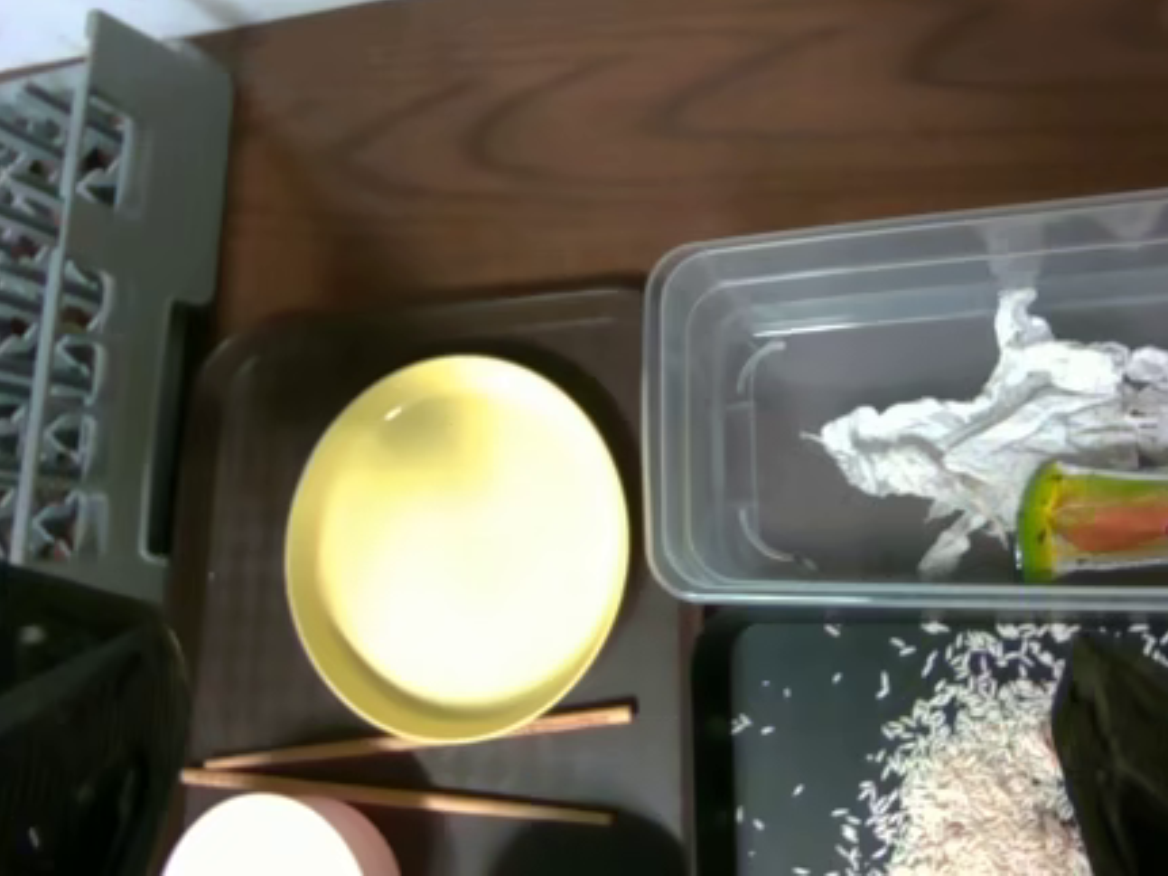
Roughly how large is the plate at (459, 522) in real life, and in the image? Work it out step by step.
Real span ≈ 18.6 cm
Edge pixels: (456, 356), (456, 741)
Apparent span = 741 − 356 = 385 px
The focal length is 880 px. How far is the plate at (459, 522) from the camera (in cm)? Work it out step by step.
Distance from the camera = focal length × real span / apparent span = 880 × 18.6 / 385 = 42.5 cm
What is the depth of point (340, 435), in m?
0.462
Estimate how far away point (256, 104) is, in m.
0.557
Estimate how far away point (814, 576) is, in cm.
38.6
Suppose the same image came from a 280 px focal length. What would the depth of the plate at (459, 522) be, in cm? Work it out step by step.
Distance from the camera = focal length × real span / apparent span = 280 × 18.6 / 385 = 13.5 cm
